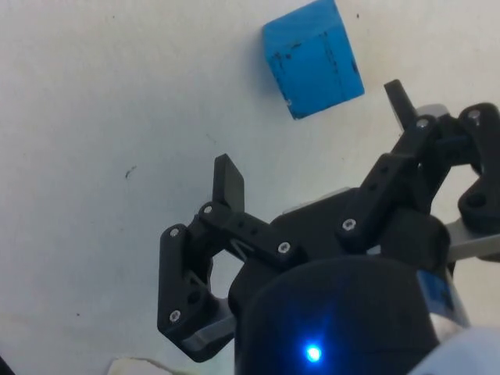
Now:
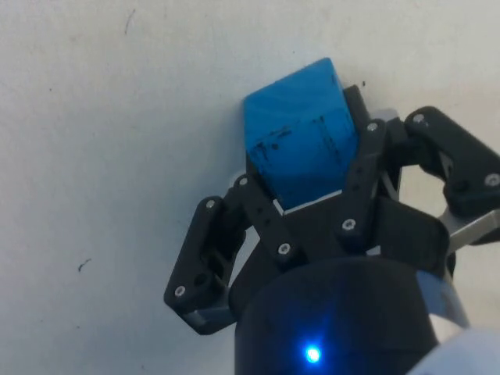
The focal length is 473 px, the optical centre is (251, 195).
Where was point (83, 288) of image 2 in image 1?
[129, 193]
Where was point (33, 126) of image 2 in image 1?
[98, 48]
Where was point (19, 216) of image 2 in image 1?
[81, 125]
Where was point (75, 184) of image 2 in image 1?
[127, 99]
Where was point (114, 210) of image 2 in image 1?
[157, 123]
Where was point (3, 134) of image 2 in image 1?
[74, 54]
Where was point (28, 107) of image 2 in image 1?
[95, 31]
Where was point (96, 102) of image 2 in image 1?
[148, 28]
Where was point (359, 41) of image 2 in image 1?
out of view
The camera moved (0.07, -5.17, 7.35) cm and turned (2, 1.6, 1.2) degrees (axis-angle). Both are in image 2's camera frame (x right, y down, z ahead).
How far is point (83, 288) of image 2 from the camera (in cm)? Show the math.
In image 1: (129, 193)
Lens distortion: small
Without the rotation = (129, 193) rotated by (-2, -1.6, -1.2) degrees = (115, 212)
Disparity in y = 212 - 288 = -76 px
Pixels from centre = 212 - 195 = 17 px
Depth = (focal length * move down - pixels from centre * move ahead) / disparity = (473 * (-5.17) - 17 * 7.35) / (-76) = (-2445.41 - 124.95) / (-76) = -2570.36 / (-76) = 33.8 cm
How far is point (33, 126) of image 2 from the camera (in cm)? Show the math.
In image 1: (98, 48)
Lens distortion: small
Without the rotation = (98, 48) rotated by (-2, -1.6, -1.2) degrees = (82, 68)
Disparity in y = 68 - 126 = -58 px
Pixels from centre = 68 - 195 = -127 px
Depth = (focal length * move down - pixels from centre * move ahead) / disparity = (473 * (-5.17) - (-127) * 7.35) / (-58) = (-2445.41 - (-933.45)) / (-58) = -1511.96 / (-58) = 26.1 cm
